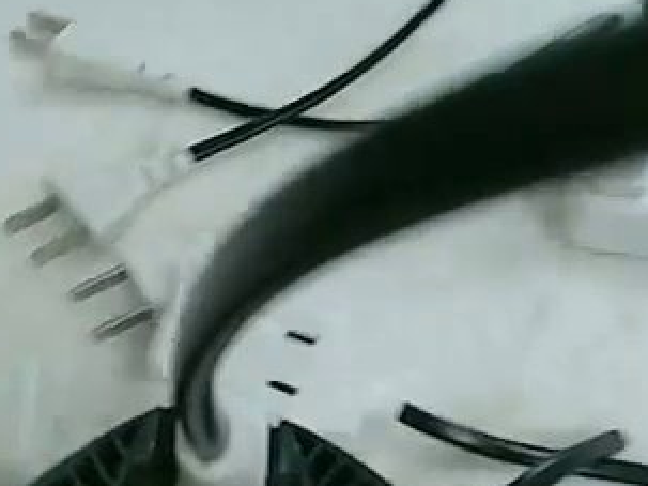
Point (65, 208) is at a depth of 26.6 cm.
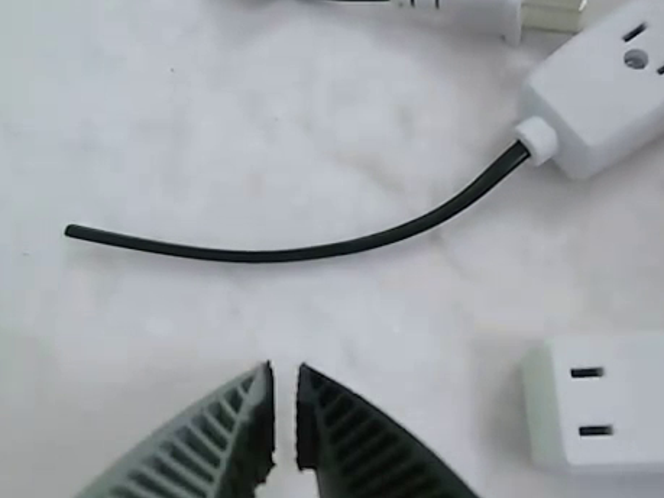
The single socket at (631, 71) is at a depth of 15.9 cm.
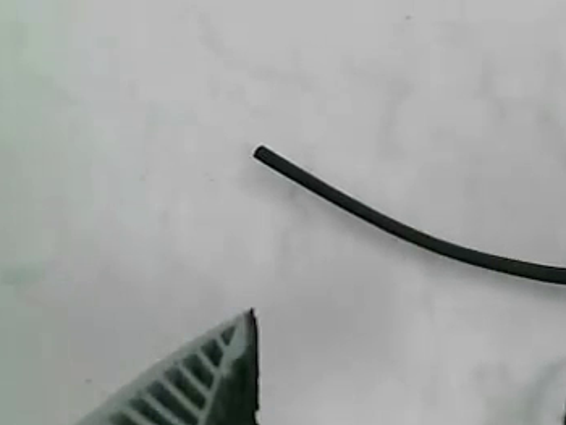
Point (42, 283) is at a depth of 19.8 cm.
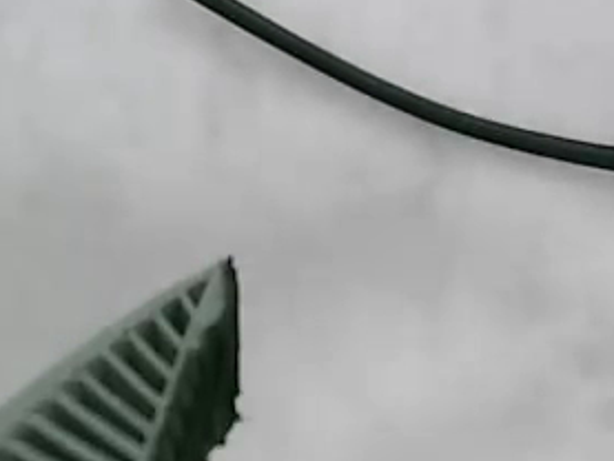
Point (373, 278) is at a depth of 16.7 cm.
